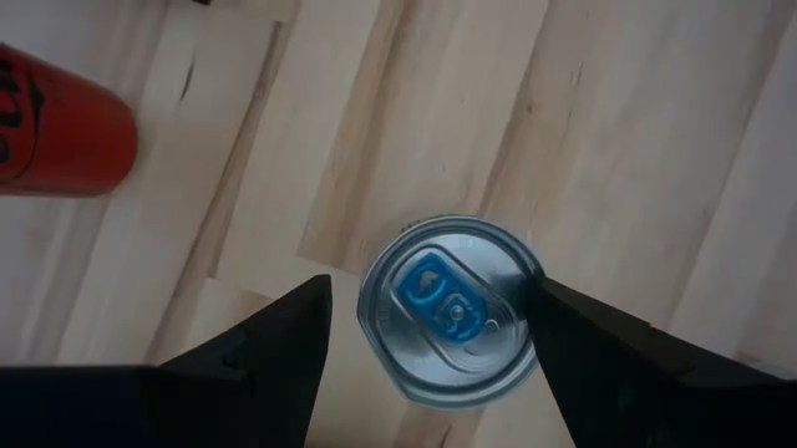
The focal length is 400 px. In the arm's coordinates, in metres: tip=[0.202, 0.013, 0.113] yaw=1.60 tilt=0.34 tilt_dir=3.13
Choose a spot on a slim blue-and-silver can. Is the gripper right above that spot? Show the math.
Slim blue-and-silver can: pixel (451, 310)
Spot straight below the gripper: (437, 296)
Error right in the picture ≈ 0.005 m
Error up in the picture ≈ -0.004 m
Picture right, in the arm's axes = (cos(yaw), sin(yaw)) = (cos(1.60), sin(1.60)) = (-0.029, 1.000)
Picture up, in the arm's axes = (-sin(yaw), cos(yaw)) = (-1.000, -0.029)
Move = error right · picture right + error up · picture up = 0.005 · (-0.029, 1.000) + (-0.004) · (-1.000, -0.029) = (0.004, 0.005) m
New position = tip + move = (0.202, 0.013) + (0.004, 0.005) = (0.206, 0.018) m
Distance to move = √(0.004² + 0.005²) = 0.006 m
Lined up (within 0.02 m)? 0.006 < 0.02, so yes
